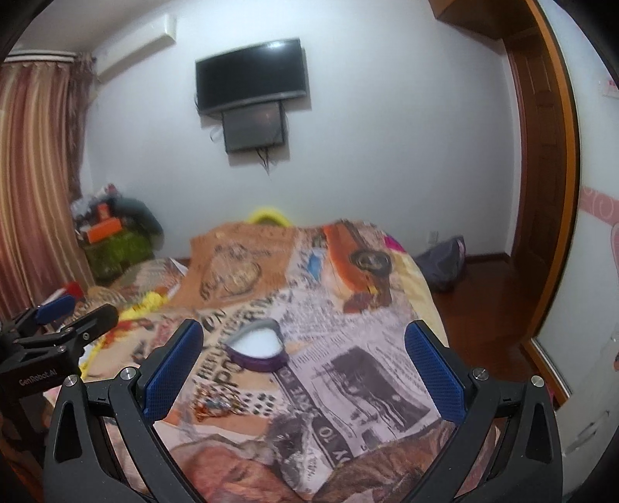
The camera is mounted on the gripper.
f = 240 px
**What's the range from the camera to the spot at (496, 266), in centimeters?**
I'd estimate 156.6 centimeters.

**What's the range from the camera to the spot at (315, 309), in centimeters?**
I'd estimate 47.3 centimeters.

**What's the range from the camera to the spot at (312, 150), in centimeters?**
I'd estimate 143.6 centimeters.

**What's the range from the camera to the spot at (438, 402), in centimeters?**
I'd estimate 7.3 centimeters.

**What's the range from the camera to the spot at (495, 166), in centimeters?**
I'd estimate 133.1 centimeters.

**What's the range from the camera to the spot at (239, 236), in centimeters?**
I'd estimate 87.1 centimeters.

